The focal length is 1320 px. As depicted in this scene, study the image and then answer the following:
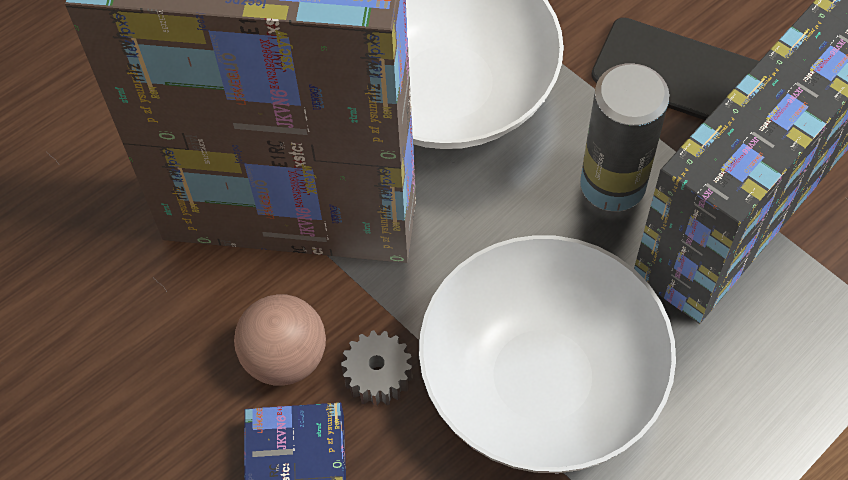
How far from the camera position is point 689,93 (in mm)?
1092

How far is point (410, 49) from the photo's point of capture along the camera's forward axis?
1.12 m

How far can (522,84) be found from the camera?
3.586 ft

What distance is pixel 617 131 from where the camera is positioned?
946mm

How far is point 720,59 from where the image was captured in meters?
1.11

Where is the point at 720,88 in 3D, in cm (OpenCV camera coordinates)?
(24.6, -12.6, 109.4)

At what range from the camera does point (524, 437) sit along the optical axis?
95.6 cm

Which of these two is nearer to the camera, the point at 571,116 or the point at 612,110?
the point at 612,110

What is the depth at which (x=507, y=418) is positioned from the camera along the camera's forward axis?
0.96 m

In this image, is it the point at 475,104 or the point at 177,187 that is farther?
the point at 475,104

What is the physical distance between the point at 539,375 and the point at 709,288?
0.14 metres

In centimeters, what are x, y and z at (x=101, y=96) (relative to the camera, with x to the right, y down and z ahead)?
(-27.2, -12.1, 111.3)

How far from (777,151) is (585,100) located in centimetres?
24.4

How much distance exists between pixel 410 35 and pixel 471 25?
0.05m

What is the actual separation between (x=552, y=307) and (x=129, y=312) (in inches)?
12.80

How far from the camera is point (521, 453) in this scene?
3.078ft

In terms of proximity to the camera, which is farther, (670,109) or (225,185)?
(670,109)
